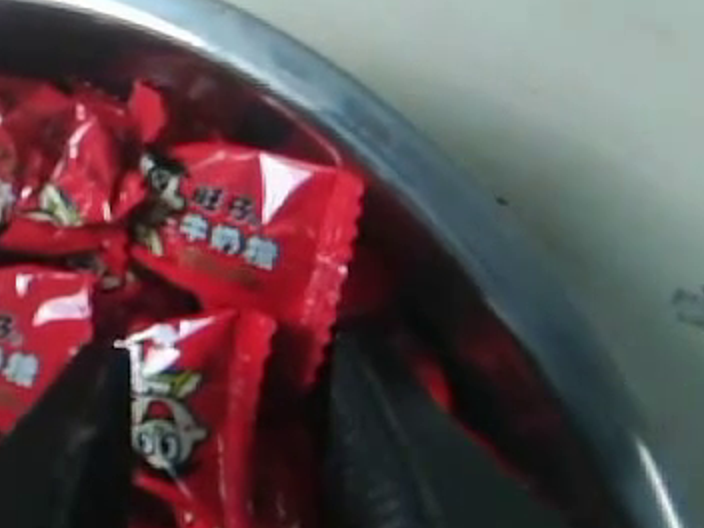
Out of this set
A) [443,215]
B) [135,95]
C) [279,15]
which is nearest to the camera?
[443,215]

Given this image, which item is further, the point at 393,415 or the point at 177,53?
the point at 177,53

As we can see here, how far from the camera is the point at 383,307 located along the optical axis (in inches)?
5.61

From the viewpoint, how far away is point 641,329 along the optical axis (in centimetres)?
15.2

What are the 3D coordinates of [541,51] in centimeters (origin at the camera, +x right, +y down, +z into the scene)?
(3.0, -3.4, 15.8)

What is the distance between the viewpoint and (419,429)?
9.7 centimetres

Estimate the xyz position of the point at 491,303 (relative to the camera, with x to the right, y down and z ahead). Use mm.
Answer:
(16, 4, 119)

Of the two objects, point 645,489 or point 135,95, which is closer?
point 645,489

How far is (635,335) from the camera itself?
0.499ft

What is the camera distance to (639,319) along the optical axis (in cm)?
15.2

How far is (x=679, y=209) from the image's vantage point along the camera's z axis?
0.500 ft

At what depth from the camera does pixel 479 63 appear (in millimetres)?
160

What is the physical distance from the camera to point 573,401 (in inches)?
4.60

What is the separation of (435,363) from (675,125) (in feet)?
0.168

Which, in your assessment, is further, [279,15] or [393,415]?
[279,15]

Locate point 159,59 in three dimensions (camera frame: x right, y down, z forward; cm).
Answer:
(-2.7, -2.9, 13.5)

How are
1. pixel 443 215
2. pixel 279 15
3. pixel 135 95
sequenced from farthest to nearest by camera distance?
pixel 279 15
pixel 135 95
pixel 443 215

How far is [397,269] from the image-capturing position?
0.456ft

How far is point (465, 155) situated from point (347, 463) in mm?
66

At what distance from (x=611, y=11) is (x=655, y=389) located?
0.188ft

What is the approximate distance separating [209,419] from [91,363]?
30 mm

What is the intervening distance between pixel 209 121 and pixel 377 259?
33 millimetres

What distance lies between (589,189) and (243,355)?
0.197ft
